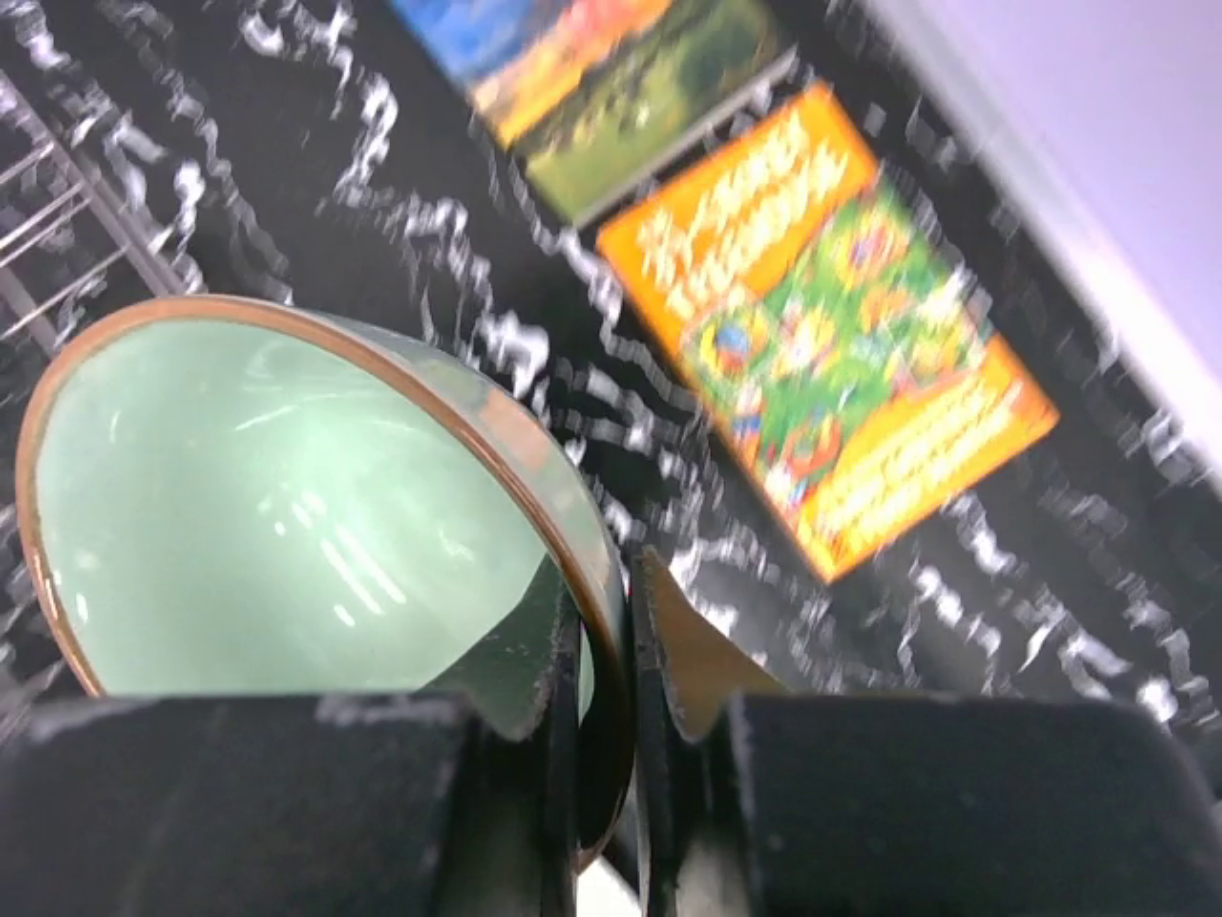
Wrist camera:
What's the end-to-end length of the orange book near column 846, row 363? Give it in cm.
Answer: About 19.8 centimetres
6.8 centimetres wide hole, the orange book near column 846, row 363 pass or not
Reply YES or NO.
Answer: NO
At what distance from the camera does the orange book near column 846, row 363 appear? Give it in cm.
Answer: About 35.4 centimetres
